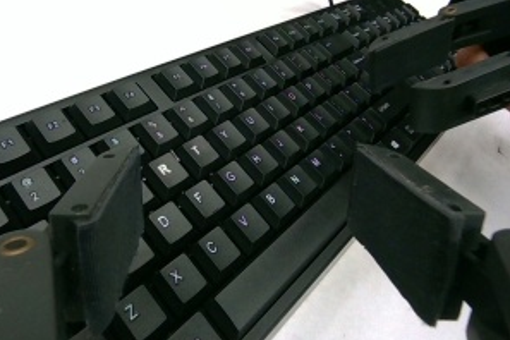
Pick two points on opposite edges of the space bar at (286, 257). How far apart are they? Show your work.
Physical size ~ 1.5 cm
Opposite edges: (273, 244), (300, 271)
Size in pixels = sqrt((300 - 273)**2 + (271 - 244)**2) = 38 px
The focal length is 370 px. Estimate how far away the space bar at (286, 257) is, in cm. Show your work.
Distance = focal length * physical size / size in pixels = 370 * 1.5 / 38 = 14.6 cm
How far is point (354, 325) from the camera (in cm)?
16.6
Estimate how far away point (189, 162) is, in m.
0.166
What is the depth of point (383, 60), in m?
0.174
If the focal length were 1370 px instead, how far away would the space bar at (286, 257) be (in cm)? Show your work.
Distance = focal length * physical size / size in pixels = 1370 * 1.5 / 38 = 54.1 cm
